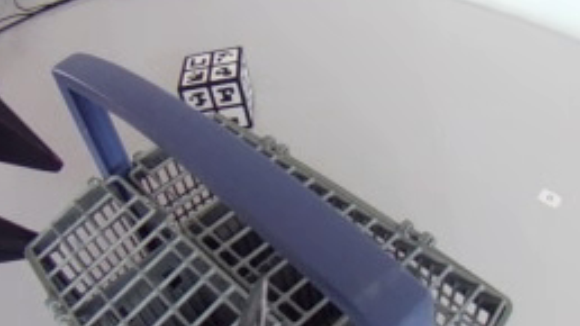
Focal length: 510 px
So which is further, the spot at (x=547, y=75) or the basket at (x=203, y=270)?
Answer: the spot at (x=547, y=75)
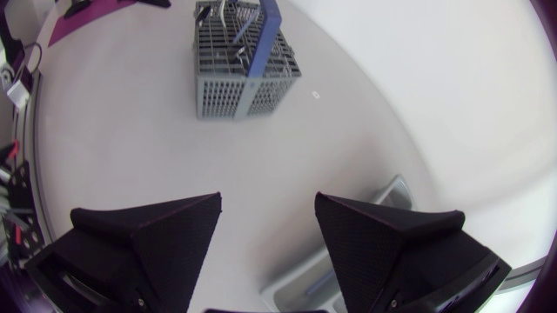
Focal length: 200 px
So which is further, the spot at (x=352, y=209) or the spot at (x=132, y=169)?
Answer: the spot at (x=132, y=169)
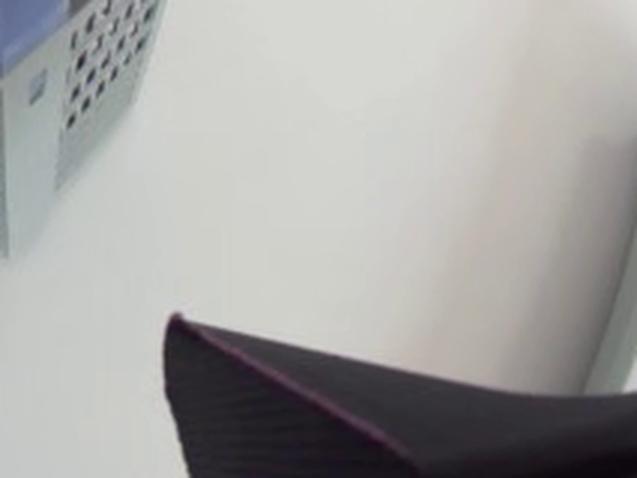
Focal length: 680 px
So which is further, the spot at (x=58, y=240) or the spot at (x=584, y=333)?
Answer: the spot at (x=584, y=333)
